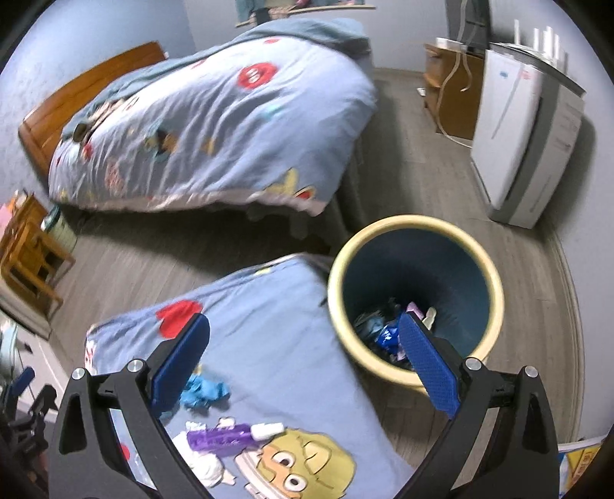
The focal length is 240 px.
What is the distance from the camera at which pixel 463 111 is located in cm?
84.5

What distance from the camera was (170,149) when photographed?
1.565 feet

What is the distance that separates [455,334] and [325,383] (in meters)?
0.28

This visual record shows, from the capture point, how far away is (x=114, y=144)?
53.5cm

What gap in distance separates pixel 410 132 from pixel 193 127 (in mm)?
1082

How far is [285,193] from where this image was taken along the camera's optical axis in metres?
0.32

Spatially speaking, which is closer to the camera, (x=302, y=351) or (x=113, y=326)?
(x=302, y=351)

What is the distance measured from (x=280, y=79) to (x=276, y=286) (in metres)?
0.34

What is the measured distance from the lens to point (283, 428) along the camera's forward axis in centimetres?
22.5

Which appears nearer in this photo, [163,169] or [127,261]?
[163,169]

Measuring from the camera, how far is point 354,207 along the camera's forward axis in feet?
1.69

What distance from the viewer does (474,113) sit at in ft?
2.68

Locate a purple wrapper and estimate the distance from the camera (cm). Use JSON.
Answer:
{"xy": [217, 438], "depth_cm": 20.5}

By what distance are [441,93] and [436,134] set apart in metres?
0.24

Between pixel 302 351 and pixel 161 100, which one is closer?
pixel 302 351

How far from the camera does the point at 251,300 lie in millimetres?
343

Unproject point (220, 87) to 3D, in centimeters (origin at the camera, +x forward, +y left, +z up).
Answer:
(36.2, 16.3, 32.3)

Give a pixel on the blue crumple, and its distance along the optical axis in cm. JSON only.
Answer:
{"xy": [203, 392], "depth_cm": 24.2}

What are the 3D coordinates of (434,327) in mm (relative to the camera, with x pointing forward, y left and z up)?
(449, -292, -169)
